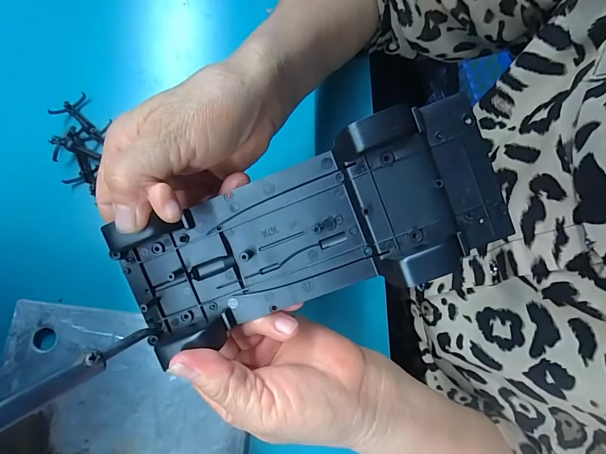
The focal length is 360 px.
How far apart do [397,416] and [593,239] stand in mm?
144

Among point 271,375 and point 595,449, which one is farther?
point 595,449

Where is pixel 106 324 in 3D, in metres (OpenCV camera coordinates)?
(-0.160, 0.079, 0.292)

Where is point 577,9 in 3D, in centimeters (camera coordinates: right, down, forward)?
(15.0, -11.9, 19.8)

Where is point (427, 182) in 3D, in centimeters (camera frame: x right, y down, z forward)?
(6.0, -2.2, 17.5)

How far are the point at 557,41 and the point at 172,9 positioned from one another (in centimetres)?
33.9

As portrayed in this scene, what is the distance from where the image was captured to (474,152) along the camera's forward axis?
171mm

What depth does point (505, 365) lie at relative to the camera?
0.795ft

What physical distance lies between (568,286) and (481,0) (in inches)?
7.76

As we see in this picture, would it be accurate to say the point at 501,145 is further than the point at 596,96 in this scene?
Yes

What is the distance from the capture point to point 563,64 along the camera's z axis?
21.3 cm

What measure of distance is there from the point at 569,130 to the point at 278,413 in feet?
0.699

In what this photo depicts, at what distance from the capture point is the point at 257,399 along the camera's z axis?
18.0cm

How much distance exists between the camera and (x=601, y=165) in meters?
0.168

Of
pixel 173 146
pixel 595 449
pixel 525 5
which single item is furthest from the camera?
pixel 525 5

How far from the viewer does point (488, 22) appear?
0.862 ft

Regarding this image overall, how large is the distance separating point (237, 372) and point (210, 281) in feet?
0.162

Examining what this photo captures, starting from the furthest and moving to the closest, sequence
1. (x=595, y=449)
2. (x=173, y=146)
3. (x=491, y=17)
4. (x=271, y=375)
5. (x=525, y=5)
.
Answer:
(x=491, y=17), (x=525, y=5), (x=595, y=449), (x=271, y=375), (x=173, y=146)

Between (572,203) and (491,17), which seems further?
(491,17)

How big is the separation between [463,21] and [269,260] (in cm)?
23.6

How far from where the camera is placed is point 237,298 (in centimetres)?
19.5

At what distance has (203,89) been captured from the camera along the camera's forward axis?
0.177 m

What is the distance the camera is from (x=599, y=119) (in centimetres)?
16.8
